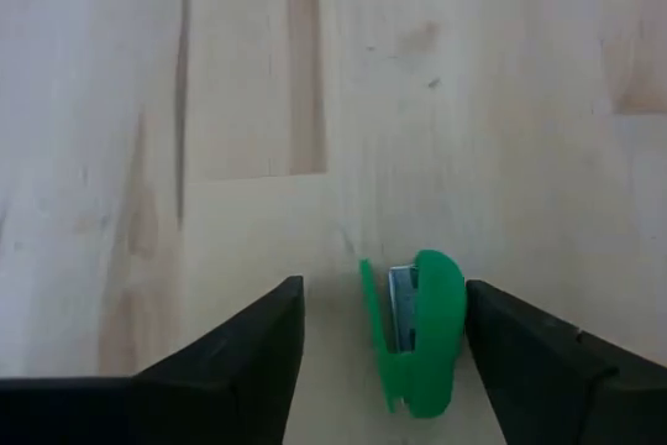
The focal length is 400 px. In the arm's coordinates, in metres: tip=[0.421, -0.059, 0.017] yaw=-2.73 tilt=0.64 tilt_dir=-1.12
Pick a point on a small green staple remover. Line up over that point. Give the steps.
Small green staple remover: pixel (423, 329)
Where the gripper would land: (386, 295)
Gap right in the picture ≈ 0.009 m
Gap up in the picture ≈ -0.010 m
Picture right, in the arm's axes = (cos(yaw), sin(yaw)) = (cos(-2.73), sin(-2.73)) = (-0.916, -0.400)
Picture up, in the arm's axes = (-sin(yaw), cos(yaw)) = (0.400, -0.916)
Move = gap right × picture right + gap up × picture up = 0.009 × (-0.916, -0.400) + (-0.010) × (0.400, -0.916) = (-0.012, 0.006) m
New position = tip + move = (0.421, -0.059) + (-0.012, 0.006) = (0.409, -0.053) m
Length of the move = √((-0.012)² + 0.006²) = 0.013 m
Already lined up (within 0.02 m)? 0.013 < 0.02, so yes
